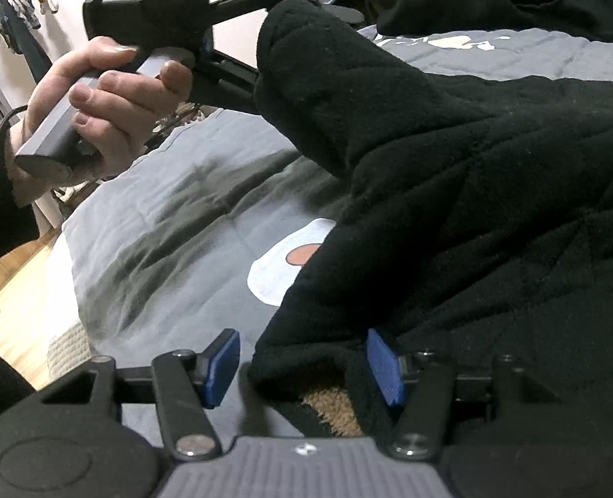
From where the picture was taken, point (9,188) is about 8 inches away.
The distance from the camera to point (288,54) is 7 inches.
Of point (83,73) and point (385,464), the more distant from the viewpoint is point (83,73).
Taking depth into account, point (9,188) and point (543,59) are 21 inches apart.
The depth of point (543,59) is 12 inches.
